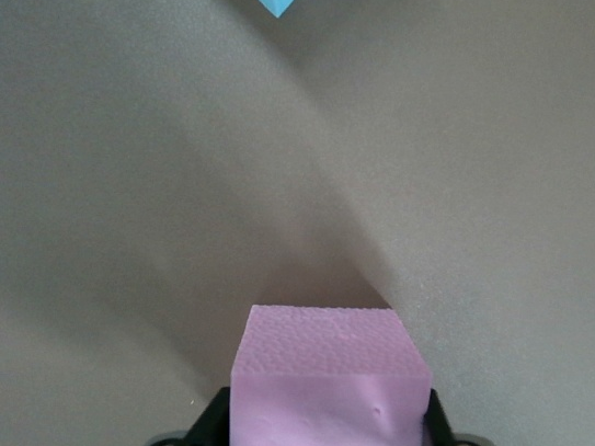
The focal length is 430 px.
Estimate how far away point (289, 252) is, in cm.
17.2
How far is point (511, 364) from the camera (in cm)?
19.6
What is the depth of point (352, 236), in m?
0.174
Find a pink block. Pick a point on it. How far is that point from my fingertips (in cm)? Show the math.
Where the fingertips would meet: at (327, 422), depth ≈ 16.4 cm
Pink block: at (332, 382), depth ≈ 12.2 cm
Forward = object depth − fingertip depth = 12.2 − 16.4 = -4.2 cm
Right of the fingertips ≈ 0.4 cm
Down from the fingertips ≈ -2.8 cm
Distance = √(forward² + right² + down²) = √((-4.2)² + 0.4² + (-2.8)²) = 5.1 cm
